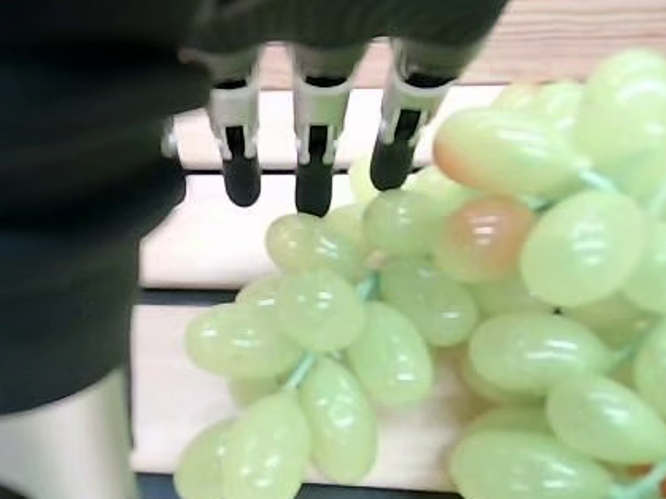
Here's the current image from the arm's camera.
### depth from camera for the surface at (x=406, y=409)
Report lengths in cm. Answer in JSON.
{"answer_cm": 17.4}

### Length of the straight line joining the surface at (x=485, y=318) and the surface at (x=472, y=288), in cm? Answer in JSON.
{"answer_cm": 1.3}

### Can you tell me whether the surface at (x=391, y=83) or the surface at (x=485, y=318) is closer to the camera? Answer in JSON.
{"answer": "surface at (x=391, y=83)"}

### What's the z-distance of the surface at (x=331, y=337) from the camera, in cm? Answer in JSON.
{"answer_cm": 14.6}

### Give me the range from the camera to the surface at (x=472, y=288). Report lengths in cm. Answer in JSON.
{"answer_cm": 16.3}

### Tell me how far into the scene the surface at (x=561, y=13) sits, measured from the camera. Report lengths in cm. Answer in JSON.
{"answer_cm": 25.2}

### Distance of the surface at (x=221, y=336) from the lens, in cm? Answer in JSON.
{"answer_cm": 14.3}

